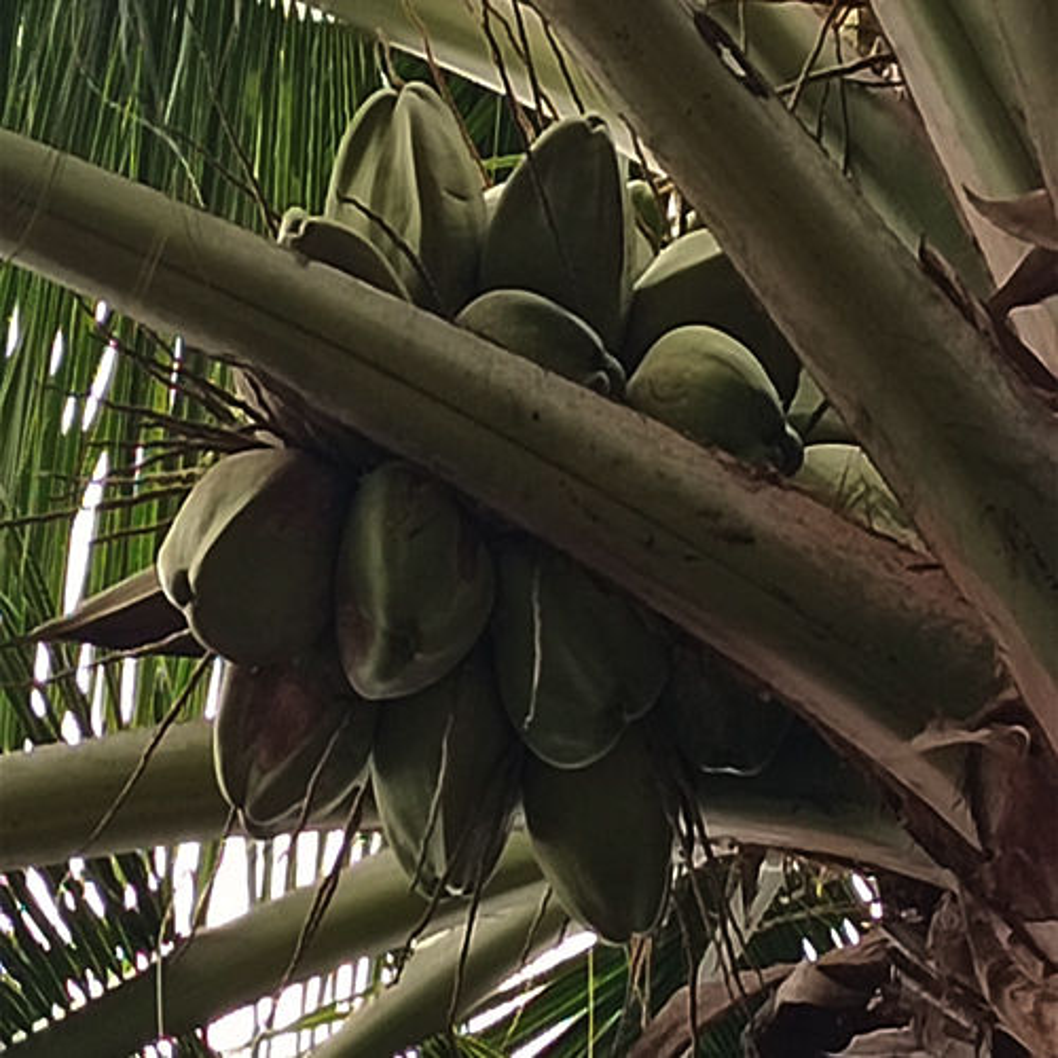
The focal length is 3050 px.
Q: Tell me if the coconut bunch near [475, 593] would slide into a 30 cm opening without touching the sides.
A: Nope
Q: Range to the coconut bunch near [475, 593]?
A: 292 cm
